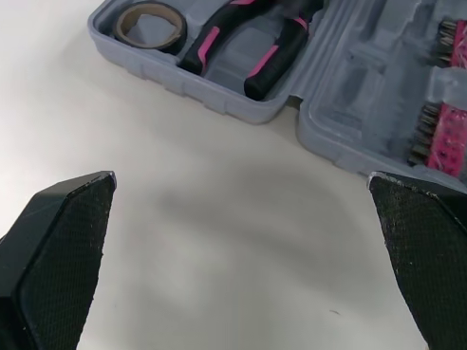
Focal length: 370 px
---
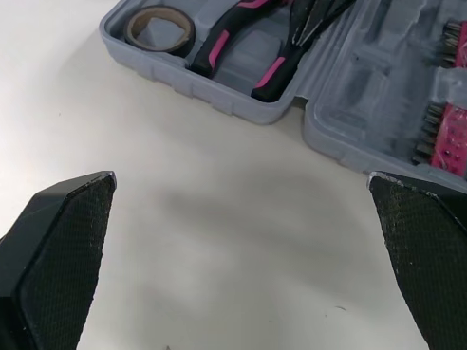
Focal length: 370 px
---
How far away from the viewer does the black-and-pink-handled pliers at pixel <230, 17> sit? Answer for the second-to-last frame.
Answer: Somewhere near 221 millimeters.
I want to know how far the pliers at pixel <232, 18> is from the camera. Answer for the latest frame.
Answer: That's 225 millimeters.
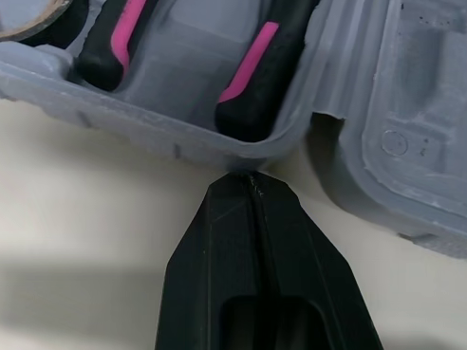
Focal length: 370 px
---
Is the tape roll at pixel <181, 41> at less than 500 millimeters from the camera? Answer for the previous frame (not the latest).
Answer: Yes.
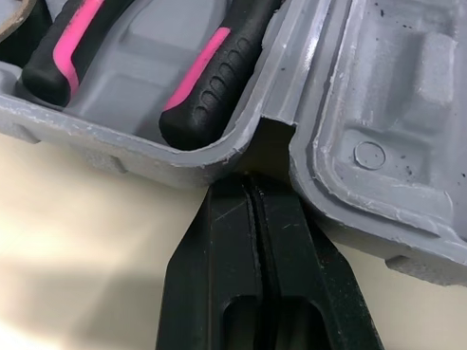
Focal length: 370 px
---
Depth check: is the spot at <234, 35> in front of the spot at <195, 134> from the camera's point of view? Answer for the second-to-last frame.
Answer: No.
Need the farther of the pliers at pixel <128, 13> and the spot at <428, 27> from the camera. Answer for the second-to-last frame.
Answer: It would be the spot at <428, 27>.
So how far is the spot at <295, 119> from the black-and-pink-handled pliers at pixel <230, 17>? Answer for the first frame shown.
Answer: Roughly 73 millimeters in a straight line.
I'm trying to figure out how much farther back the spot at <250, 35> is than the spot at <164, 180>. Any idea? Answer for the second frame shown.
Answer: The gap is 44 millimeters.
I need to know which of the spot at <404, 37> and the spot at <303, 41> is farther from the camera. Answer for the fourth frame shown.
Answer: The farther one is the spot at <404, 37>.
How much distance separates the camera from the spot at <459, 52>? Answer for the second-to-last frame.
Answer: The spot at <459, 52> sits about 122 millimeters away.
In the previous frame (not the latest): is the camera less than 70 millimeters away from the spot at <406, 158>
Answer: No.
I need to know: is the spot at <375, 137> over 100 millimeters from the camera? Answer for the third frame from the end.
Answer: Yes.
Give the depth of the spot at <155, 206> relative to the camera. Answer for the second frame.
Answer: Somewhere near 185 millimeters.
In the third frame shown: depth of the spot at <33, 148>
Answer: The depth is 104 millimeters.
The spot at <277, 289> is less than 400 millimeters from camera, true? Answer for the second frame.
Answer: Yes.
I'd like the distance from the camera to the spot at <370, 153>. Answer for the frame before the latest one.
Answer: I'd say 92 millimeters.
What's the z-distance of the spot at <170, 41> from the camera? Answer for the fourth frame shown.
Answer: It's roughly 106 millimeters from the lens.
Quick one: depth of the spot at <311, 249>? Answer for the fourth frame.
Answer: The spot at <311, 249> sits about 65 millimeters away.
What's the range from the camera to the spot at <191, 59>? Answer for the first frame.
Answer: The depth is 201 millimeters.
